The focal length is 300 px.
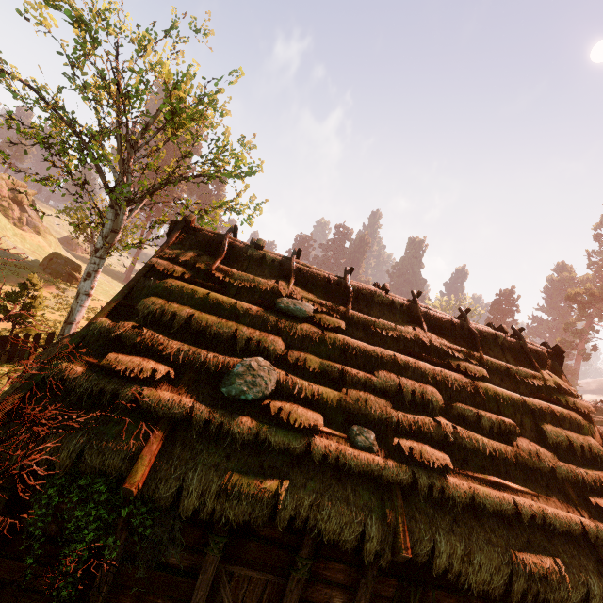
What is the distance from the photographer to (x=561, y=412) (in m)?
7.68

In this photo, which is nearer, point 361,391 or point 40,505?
point 40,505

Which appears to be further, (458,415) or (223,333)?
(458,415)

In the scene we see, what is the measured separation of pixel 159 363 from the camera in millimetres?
5457

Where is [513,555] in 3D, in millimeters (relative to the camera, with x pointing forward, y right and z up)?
(4918, 3466, -4142)

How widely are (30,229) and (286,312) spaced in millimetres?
48870

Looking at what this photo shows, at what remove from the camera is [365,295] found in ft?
29.7

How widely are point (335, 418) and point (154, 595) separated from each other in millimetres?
3897

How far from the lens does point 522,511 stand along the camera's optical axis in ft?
17.8

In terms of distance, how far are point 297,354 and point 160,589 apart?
4.30 m

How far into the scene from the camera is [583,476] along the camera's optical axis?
648 cm

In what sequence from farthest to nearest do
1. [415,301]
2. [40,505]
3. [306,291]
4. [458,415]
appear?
1. [415,301]
2. [306,291]
3. [458,415]
4. [40,505]

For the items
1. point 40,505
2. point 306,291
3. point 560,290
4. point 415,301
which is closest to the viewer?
point 40,505

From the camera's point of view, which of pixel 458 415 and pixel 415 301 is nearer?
pixel 458 415

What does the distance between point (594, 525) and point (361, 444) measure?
15.6 ft

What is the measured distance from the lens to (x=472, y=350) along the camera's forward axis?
8.67 meters

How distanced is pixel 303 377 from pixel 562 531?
215 inches

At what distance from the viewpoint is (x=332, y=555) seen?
4973mm

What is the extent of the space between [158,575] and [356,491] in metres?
3.30

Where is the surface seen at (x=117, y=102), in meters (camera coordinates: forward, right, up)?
(11.87, -7.25, 7.84)

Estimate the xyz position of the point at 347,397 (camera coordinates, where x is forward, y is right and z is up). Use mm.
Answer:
(6129, 929, -1944)

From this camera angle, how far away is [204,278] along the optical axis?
750 cm

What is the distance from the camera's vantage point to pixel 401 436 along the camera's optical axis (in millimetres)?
5934
